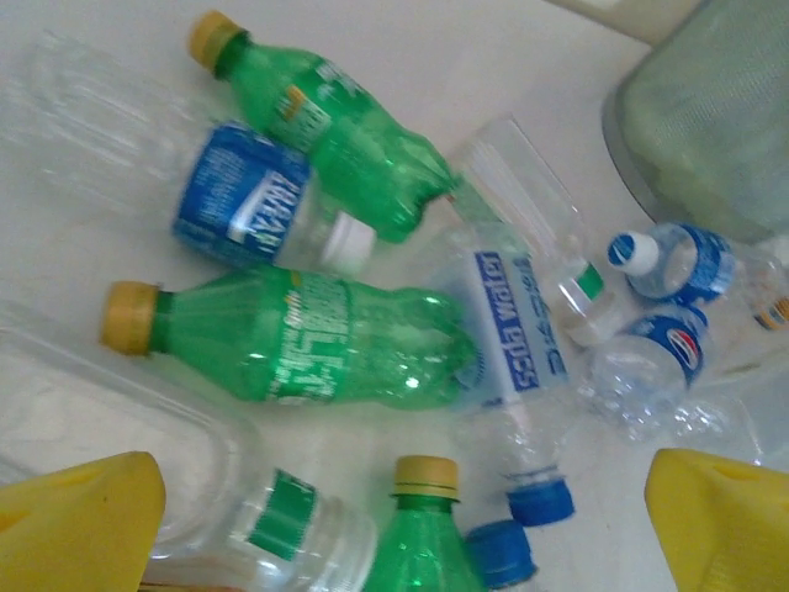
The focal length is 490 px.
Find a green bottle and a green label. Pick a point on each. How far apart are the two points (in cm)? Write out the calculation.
Green bottle: pixel (425, 537), depth ≈ 20.5 cm
Green label: pixel (279, 524), depth ≈ 17.5 cm
Difference across the image ≈ 5.9 cm
Depth difference = 20.5 − 17.5 = 3.0 cm
Straight-line distance = √(difference across the image² + depth difference²) = √(5.9² + 3.0²) = 6.6 cm
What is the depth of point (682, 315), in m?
0.335
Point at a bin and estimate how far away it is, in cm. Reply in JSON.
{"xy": [715, 111], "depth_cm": 38.1}
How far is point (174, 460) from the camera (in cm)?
16.1
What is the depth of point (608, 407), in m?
0.287
